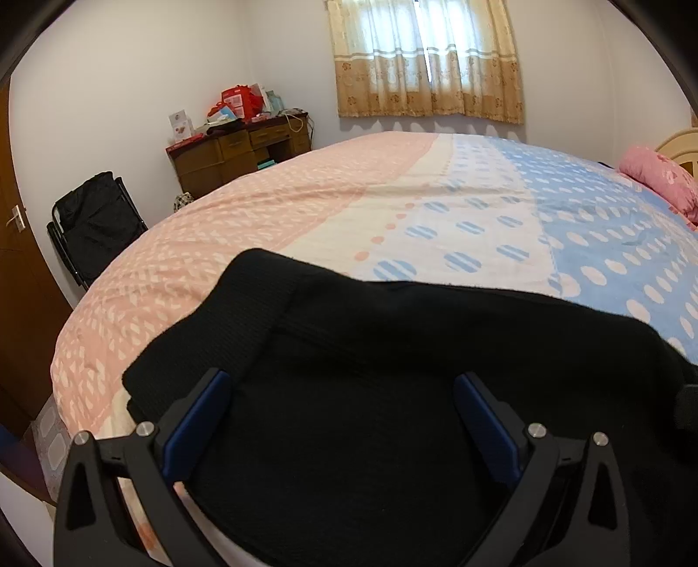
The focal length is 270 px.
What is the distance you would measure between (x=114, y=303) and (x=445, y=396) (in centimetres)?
25.6

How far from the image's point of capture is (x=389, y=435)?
8.7 cm

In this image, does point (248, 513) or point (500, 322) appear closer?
point (248, 513)

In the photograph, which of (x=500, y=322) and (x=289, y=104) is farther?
(x=289, y=104)

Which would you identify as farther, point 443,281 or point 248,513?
point 443,281

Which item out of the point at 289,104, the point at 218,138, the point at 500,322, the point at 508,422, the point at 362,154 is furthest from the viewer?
the point at 289,104

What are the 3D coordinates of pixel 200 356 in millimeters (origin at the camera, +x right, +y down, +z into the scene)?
(-62, 27, 105)

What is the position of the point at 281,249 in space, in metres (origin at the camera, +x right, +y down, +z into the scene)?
(-0.049, -0.039, 0.216)

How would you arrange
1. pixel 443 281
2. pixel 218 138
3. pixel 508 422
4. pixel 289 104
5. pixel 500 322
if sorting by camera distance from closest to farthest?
pixel 508 422 < pixel 500 322 < pixel 443 281 < pixel 218 138 < pixel 289 104

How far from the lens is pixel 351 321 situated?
0.112m

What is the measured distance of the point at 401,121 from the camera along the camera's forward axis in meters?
1.817

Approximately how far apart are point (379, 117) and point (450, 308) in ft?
7.589

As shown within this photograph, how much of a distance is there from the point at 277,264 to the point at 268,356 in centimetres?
5.2

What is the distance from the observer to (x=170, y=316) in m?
0.150

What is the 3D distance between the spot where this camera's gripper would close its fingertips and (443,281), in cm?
9.2

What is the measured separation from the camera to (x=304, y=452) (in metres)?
0.083

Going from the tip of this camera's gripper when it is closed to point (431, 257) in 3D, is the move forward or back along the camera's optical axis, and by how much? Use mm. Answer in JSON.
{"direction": "forward", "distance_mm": 67}

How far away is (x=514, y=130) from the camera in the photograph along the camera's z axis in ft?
4.765

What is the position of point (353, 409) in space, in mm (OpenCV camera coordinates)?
(5, 43, 95)

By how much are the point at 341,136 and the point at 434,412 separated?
8.111ft

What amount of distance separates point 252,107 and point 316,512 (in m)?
2.483

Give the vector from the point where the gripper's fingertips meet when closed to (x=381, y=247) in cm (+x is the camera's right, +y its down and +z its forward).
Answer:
(3.2, -7.4, 8.0)

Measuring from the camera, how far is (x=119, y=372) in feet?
0.373

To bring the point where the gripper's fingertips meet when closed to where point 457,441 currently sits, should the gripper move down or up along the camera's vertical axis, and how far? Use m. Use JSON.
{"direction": "down", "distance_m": 0.020}

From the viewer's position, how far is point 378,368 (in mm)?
106

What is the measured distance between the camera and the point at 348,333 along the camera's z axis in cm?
10.9

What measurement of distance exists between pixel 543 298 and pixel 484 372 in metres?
0.060
